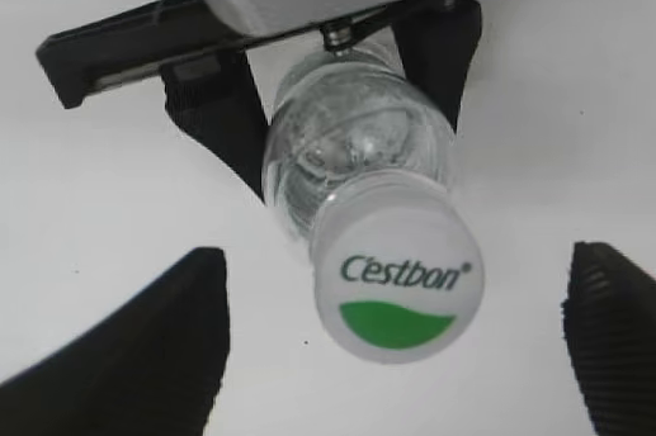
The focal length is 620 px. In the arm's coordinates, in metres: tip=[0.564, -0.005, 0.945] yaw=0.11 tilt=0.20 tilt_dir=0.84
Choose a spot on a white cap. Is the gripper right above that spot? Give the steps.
White cap: at (396, 283)
Going straight down, the gripper lands at: (403, 293)
Error right in the picture ~ -0.003 m
Error up in the picture ~ 0.007 m
Picture right, in the arm's axes = (cos(yaw), sin(yaw)) = (cos(0.11), sin(0.11)) = (0.994, 0.110)
Picture up, in the arm's axes = (-sin(yaw), cos(yaw)) = (-0.110, 0.994)
Move = error right * picture right + error up * picture up = -0.003 * (0.994, 0.110) + 0.007 * (-0.110, 0.994) = (-0.004, 0.007) m
Goal = tip + move = (0.564, -0.005) + (-0.004, 0.007) = (0.560, 0.002) m
Length of the move = sqrt((-0.004)**2 + 0.007**2) = 0.008 m
Lined up (within 0.02 m)? 0.008 < 0.02, so yes
